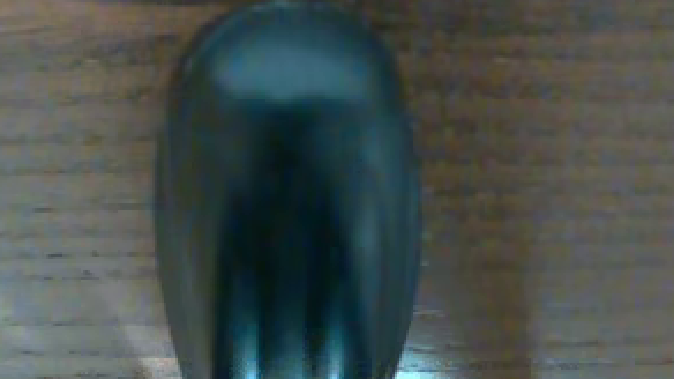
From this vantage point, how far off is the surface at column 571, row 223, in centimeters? Approx. 7.8 cm.
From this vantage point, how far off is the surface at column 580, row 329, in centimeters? Approx. 8.4 cm.
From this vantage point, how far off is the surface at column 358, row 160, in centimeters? Approx. 6.7 cm.
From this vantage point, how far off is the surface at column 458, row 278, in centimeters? Approx. 8.1 cm.
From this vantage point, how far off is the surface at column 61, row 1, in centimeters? Approx. 6.8 cm.
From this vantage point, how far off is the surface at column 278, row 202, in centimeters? Approx. 6.6 cm.
